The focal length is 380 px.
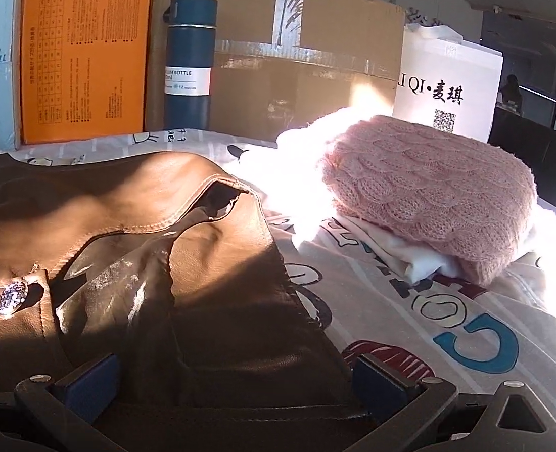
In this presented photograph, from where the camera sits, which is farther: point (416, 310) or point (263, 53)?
point (263, 53)

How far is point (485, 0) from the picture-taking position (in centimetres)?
420.8

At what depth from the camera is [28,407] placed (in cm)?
6.4

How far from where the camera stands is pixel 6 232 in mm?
214

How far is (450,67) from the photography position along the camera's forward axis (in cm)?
63.3

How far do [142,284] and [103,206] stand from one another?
0.114 m

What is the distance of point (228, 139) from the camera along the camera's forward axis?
0.504 m

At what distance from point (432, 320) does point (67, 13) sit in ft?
1.953

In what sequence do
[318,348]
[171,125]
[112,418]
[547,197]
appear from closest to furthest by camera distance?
1. [112,418]
2. [318,348]
3. [171,125]
4. [547,197]

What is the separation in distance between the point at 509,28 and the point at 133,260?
644.5 centimetres

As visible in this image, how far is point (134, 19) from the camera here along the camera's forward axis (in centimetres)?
47.3

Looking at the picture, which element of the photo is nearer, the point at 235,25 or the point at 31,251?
the point at 31,251

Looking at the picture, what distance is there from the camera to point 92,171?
0.310 m

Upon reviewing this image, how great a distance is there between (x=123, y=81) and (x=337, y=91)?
1.131ft

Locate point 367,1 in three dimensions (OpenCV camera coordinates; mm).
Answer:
(158, -380, 544)

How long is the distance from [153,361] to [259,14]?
53.9cm

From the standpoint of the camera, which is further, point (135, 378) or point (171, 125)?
point (171, 125)

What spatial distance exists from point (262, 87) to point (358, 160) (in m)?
0.352

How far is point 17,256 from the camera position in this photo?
0.658 feet

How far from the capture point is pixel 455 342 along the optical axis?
195 millimetres

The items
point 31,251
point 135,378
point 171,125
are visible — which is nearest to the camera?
point 135,378

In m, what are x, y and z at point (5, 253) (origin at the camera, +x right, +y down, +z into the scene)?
(-0.175, 0.013, 0.198)

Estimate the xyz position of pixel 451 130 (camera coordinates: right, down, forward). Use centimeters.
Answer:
(36.1, -20.4, 71.0)
